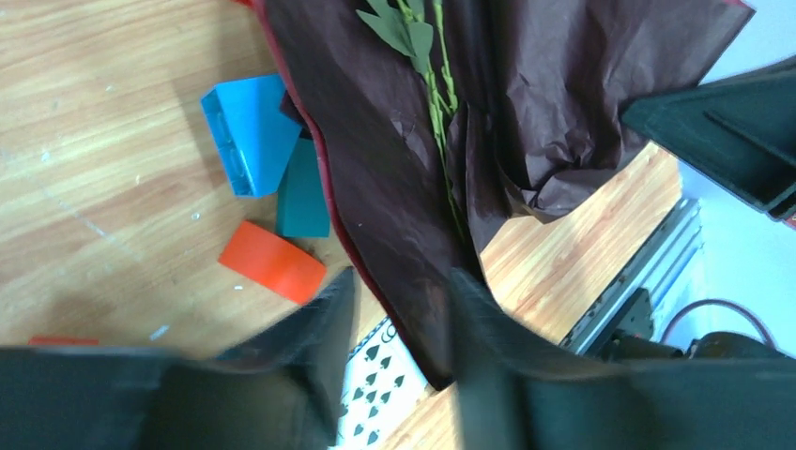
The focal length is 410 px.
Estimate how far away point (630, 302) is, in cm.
46.6
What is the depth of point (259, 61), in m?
0.20
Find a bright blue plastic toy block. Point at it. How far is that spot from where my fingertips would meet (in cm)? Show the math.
Where the fingertips would meet: pixel (401, 276), depth ≈ 14.9 cm
Bright blue plastic toy block: pixel (255, 135), depth ≈ 17.0 cm
Forward = object depth − fingertip depth = 17.0 − 14.9 = 2.1 cm
Right of the fingertips ≈ -6.1 cm
Down from the fingertips ≈ -5.7 cm
Total distance = √(forward² + right² + down²) = √(2.1² + (-6.1)² + (-5.7)²) = 8.6 cm
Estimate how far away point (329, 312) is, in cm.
9.9
